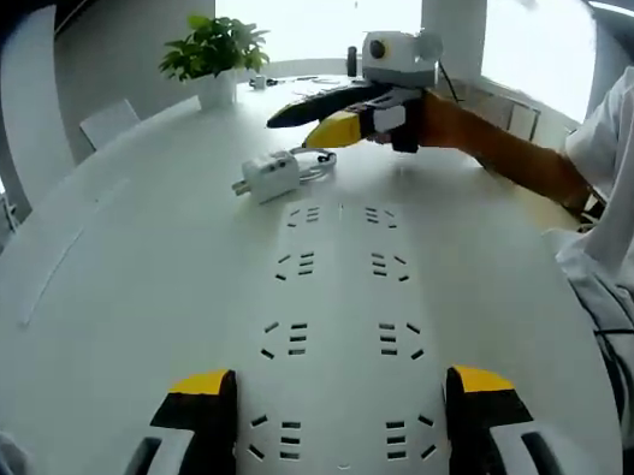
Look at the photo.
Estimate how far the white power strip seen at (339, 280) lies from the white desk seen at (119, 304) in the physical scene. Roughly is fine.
7 inches.
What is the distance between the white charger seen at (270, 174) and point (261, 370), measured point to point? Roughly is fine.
7 inches.
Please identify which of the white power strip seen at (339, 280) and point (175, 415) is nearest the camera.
Point (175, 415).
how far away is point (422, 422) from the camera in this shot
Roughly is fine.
3 inches.
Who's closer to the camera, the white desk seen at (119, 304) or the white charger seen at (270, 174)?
The white desk.
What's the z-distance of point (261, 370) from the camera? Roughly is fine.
4 inches.
